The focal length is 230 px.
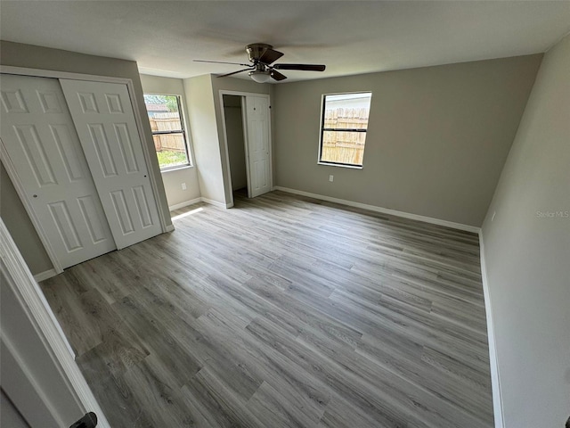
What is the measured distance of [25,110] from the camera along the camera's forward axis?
2170 millimetres

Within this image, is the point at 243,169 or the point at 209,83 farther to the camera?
the point at 243,169

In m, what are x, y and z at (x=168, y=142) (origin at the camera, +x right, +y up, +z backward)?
(-2.11, 1.30, -4.09)

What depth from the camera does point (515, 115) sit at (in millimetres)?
2801

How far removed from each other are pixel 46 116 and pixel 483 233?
5.42 metres

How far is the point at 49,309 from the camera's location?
1.50 m

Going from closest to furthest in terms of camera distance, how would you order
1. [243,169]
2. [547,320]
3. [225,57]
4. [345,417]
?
[547,320] → [345,417] → [225,57] → [243,169]

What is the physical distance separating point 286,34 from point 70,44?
2.00m

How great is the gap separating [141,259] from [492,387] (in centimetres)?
351

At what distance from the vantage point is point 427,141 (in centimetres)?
343

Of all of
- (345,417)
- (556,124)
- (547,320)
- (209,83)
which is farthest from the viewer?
(209,83)

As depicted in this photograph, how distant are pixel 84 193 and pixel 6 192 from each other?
583 millimetres

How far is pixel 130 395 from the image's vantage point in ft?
4.78

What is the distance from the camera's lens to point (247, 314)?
204cm

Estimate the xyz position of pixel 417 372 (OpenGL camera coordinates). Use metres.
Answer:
(0.92, -1.10, -1.58)

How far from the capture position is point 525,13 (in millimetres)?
1577

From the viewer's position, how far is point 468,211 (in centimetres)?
338

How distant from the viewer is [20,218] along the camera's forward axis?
7.52ft

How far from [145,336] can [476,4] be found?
335 cm

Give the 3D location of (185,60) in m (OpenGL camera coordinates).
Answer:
(-1.20, 1.85, -2.73)

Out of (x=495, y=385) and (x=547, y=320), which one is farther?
(x=495, y=385)

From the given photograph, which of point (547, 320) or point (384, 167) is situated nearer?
point (547, 320)

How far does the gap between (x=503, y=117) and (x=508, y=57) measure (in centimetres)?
66
